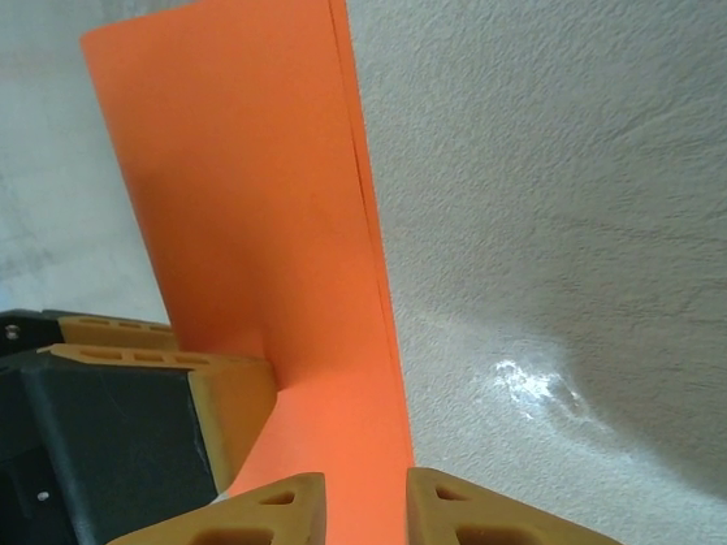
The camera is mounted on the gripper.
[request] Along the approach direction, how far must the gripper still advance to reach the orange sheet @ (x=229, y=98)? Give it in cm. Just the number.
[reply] 7.2
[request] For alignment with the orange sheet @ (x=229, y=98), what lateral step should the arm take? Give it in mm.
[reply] left by 36
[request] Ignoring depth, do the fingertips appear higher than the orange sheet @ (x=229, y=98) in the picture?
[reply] no
